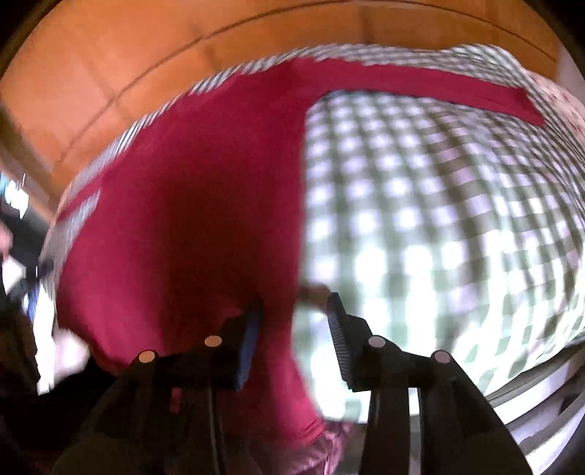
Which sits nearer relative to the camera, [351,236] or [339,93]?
[351,236]

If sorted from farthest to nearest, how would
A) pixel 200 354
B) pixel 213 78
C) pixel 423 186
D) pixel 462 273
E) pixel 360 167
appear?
pixel 213 78
pixel 360 167
pixel 423 186
pixel 462 273
pixel 200 354

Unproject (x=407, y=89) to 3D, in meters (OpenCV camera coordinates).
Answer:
(0.150, -0.202, 0.212)

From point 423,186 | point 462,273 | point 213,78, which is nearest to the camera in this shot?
point 462,273

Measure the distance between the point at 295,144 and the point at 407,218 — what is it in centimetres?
12.5

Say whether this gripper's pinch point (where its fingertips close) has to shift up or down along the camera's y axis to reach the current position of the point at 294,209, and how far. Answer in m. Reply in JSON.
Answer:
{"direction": "up", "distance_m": 0.061}

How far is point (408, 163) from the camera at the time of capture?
0.503ft

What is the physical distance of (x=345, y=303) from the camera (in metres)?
0.121

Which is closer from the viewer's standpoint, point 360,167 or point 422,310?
point 422,310

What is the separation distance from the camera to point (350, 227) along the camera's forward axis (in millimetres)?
139

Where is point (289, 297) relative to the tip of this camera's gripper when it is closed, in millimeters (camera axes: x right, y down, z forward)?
(-3, -3, 5)

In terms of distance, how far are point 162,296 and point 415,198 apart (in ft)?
0.647

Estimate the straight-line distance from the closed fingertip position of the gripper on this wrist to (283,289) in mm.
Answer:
13

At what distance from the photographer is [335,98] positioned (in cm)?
21.8

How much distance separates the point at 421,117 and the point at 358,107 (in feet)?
0.232

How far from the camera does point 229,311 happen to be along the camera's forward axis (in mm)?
135

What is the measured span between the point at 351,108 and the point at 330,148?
7.3 centimetres

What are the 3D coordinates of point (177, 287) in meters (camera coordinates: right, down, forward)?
(-0.084, 0.032, 0.147)

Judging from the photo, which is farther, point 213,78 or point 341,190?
point 213,78

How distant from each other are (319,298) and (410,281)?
0.177 ft

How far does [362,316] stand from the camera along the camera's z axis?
4.52 inches

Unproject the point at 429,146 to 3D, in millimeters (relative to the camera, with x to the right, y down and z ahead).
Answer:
(120, -86, 156)

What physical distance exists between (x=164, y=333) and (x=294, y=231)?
0.121 meters

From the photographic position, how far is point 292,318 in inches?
5.06

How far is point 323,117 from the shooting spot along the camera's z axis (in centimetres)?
20.3

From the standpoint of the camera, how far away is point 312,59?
0.268 m

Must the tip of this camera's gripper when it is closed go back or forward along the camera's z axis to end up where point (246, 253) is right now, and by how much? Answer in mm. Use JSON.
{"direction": "forward", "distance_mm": 26}
